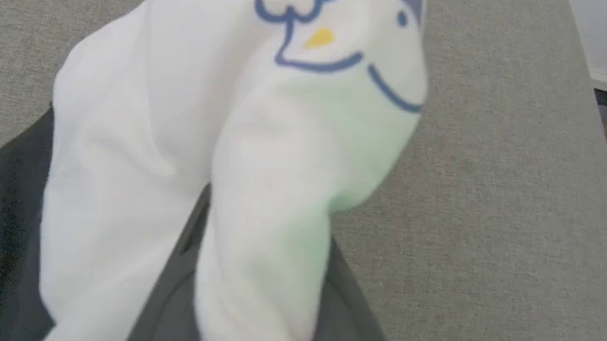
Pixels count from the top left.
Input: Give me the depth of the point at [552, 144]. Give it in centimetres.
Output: Approx. 28.7 centimeters
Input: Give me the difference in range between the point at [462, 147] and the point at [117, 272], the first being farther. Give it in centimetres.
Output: Approx. 16.8 centimeters
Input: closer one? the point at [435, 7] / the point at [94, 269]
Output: The point at [94, 269]
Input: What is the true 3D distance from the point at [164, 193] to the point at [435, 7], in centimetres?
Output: Approx. 26.8 centimeters
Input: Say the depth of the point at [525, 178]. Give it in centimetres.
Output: Approx. 26.9 centimeters
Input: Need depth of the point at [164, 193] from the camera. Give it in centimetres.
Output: Approx. 9.5 centimeters
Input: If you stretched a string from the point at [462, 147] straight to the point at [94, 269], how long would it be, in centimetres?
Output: Approx. 22.4 centimeters
